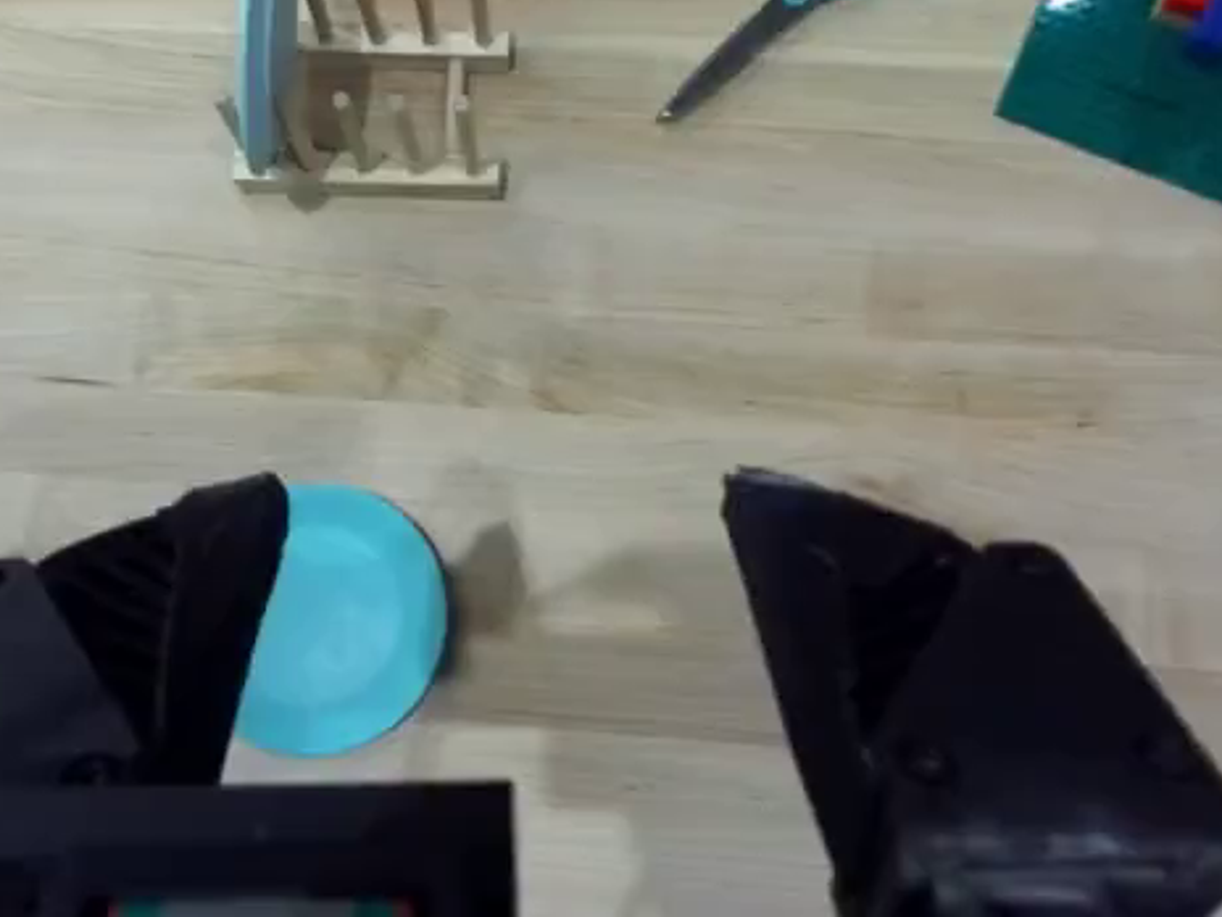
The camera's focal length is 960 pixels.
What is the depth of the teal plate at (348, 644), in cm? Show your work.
True span ≈ 10.9 cm
Opposite edges: (324, 755), (380, 500)
Span in pixels = √((380 - 324)² + (755 - 500)²) = 261 px
Depth = focal length × true span / span in pixels = 960 × 10.9 / 261 = 40.1 cm
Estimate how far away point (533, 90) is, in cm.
46.9
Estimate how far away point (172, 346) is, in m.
0.450
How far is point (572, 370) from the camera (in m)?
0.439
